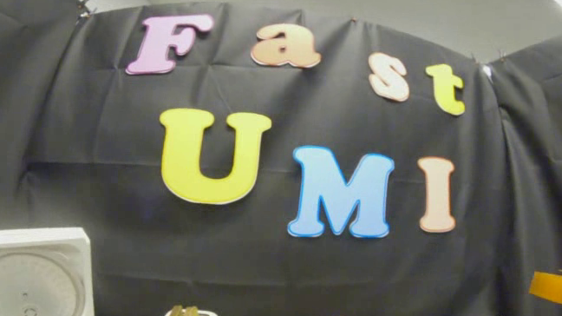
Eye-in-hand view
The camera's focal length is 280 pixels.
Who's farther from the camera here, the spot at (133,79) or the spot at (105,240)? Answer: the spot at (133,79)
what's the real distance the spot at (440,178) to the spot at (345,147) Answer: approximately 36.7 cm
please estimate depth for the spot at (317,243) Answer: approximately 82.5 cm
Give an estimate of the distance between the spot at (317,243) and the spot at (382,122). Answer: approximately 51.2 cm
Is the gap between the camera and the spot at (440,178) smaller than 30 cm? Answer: no
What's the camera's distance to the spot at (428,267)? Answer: approximately 79.5 cm
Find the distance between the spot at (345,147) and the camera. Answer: approximately 88.7 cm
